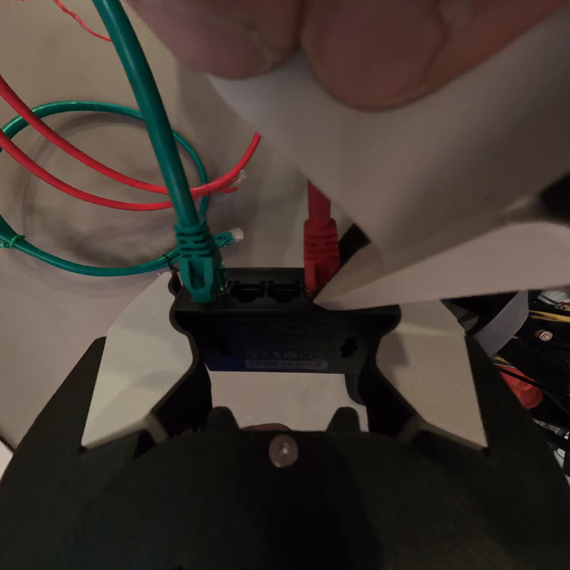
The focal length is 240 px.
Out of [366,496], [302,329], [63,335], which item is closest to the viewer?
[366,496]

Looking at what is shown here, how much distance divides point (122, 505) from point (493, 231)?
70 millimetres

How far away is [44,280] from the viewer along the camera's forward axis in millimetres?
190

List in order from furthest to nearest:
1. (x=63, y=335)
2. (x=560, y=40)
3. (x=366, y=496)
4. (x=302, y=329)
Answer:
1. (x=63, y=335)
2. (x=302, y=329)
3. (x=366, y=496)
4. (x=560, y=40)

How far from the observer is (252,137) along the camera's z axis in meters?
0.236

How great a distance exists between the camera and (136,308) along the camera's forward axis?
0.305 feet

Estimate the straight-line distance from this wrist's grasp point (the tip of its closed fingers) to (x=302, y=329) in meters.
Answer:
0.059

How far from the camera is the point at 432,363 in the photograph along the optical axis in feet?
0.235

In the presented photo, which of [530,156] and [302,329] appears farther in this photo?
[302,329]

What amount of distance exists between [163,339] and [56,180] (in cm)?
16.0

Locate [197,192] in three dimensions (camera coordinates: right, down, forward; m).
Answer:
(-0.075, -0.079, 0.205)

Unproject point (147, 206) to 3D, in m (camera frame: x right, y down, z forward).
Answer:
(-0.110, -0.063, 0.192)

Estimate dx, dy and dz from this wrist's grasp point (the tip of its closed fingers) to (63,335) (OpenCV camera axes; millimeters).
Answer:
(-188, 53, 60)

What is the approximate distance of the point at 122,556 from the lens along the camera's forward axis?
0.037 m

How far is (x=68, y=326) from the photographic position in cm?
20.3

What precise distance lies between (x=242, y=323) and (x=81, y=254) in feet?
0.622

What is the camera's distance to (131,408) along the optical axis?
0.060m

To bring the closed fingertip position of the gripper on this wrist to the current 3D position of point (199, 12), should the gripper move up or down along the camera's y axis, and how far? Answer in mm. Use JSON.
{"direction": "up", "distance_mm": 17}

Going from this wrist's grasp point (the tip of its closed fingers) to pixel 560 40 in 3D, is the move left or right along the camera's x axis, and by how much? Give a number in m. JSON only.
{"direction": "right", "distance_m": 0.025}

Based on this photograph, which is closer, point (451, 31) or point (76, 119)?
point (451, 31)

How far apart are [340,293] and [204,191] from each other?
0.186 m

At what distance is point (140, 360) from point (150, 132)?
0.065 meters

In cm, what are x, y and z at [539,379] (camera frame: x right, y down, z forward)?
(135.1, 50.0, 126.9)

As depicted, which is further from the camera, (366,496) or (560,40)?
(366,496)

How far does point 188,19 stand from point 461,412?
87 mm

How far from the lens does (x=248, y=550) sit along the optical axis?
3.8 cm

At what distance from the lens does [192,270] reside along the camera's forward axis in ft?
0.272
